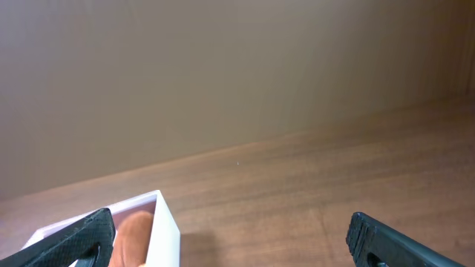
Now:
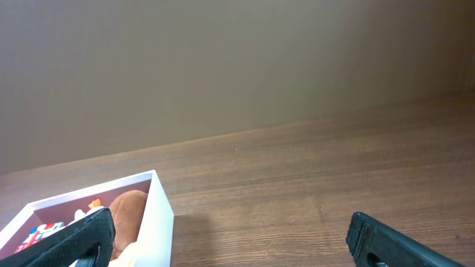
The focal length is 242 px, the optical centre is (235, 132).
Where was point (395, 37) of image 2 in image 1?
[385, 46]
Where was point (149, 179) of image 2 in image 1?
[154, 200]
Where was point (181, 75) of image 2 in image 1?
[181, 94]
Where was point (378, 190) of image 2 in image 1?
[379, 199]
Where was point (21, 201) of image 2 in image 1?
[29, 226]
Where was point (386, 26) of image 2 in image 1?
[376, 36]
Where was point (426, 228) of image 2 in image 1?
[426, 235]
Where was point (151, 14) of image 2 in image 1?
[149, 38]
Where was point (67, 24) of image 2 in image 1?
[70, 52]
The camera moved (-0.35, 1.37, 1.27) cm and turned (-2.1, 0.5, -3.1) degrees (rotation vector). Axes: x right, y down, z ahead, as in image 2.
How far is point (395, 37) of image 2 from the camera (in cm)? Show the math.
Same point in image 1: (385, 46)
Lens distortion: small
With the camera's turn undone = (385, 46) rotated by (2.1, -0.5, 3.1) degrees = (389, 45)
Disparity in y = 45 - 37 = 8 px, too small to triangulate
Depth ≈ 52.5 cm
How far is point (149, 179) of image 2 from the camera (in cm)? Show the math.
Same point in image 1: (154, 200)
Lens distortion: small
With the camera's turn undone = (154, 200) rotated by (2.1, -0.5, 3.1) degrees = (149, 186)
Disparity in y = 186 - 179 = 7 px, too small to triangulate
Depth ≈ 35.5 cm
